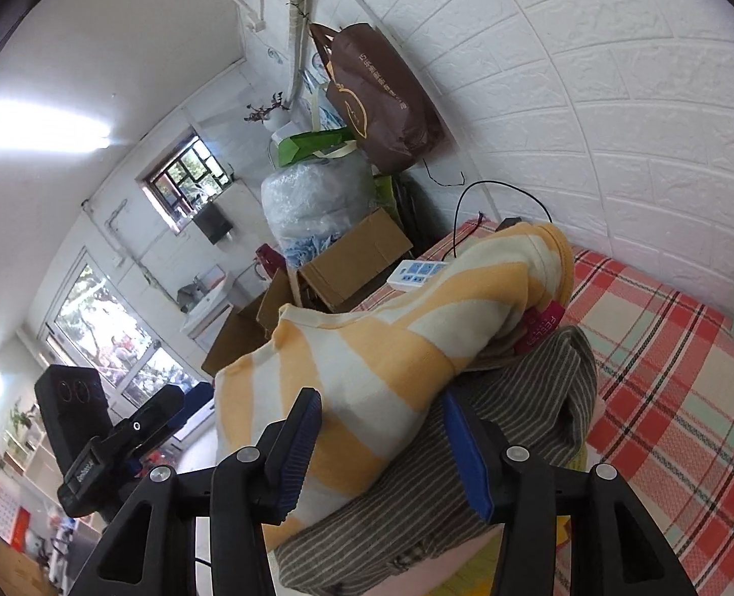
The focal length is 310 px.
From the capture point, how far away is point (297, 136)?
2.872ft

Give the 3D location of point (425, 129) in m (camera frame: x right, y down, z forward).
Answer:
(0.112, -0.337, 0.546)

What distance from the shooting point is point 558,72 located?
27.8 cm

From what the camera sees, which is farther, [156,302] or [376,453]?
[156,302]

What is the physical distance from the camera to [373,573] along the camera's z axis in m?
0.093

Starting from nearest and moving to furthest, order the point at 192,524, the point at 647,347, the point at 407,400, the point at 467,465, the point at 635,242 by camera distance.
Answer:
the point at 192,524 < the point at 467,465 < the point at 407,400 < the point at 647,347 < the point at 635,242

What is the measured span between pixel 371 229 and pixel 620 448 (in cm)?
86.1

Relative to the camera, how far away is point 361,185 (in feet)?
3.187

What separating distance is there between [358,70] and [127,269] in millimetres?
2045

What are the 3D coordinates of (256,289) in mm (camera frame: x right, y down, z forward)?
(-739, -64, 2000)

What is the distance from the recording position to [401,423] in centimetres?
11.3

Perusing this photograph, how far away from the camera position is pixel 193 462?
1.946 m

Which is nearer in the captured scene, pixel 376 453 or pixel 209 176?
pixel 376 453

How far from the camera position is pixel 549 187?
47.1 cm

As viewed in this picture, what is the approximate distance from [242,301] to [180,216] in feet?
2.551

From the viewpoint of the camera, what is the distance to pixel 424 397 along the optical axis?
0.374 ft

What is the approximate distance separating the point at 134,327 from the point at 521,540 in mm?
2602

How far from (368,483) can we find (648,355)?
38.0 cm

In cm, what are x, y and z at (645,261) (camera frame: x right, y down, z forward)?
(44.5, -6.6, 34.7)

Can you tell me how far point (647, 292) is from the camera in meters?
0.318

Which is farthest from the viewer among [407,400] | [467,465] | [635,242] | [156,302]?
[156,302]

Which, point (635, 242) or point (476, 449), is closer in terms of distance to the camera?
point (476, 449)
